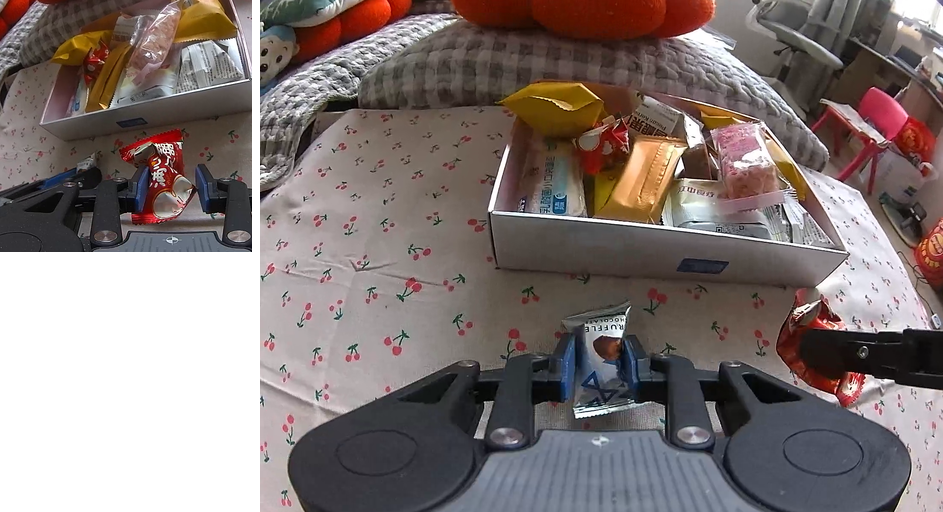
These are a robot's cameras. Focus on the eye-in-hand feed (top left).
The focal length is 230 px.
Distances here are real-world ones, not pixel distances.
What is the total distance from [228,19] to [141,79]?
0.374ft

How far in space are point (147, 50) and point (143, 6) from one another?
0.172m

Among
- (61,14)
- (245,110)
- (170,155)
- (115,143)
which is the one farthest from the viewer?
(61,14)

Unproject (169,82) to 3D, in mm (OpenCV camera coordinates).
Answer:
(40, -41, 209)

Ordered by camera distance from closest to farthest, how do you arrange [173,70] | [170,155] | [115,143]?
1. [170,155]
2. [173,70]
3. [115,143]

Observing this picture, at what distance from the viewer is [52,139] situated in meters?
0.337

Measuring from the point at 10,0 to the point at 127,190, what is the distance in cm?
80.8

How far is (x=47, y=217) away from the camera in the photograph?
69 millimetres

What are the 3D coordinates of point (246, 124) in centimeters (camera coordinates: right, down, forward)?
(11.0, -0.1, 18.9)

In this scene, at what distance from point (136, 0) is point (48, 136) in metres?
0.264

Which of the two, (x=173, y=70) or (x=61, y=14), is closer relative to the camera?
(x=173, y=70)

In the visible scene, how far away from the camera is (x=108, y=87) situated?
25.9cm

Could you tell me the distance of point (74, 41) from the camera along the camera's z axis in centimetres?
28.9

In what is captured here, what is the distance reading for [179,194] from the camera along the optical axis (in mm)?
120

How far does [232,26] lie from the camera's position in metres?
0.201

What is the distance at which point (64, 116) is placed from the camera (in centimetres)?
31.7

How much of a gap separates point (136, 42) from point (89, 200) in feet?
0.700

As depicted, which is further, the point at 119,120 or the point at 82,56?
the point at 82,56

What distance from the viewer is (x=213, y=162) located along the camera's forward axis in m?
0.191

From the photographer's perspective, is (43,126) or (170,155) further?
(43,126)

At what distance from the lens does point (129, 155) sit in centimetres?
14.8

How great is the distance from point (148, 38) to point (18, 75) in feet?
1.399

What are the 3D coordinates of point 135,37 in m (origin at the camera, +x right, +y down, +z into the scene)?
(0.008, -0.106, 0.259)
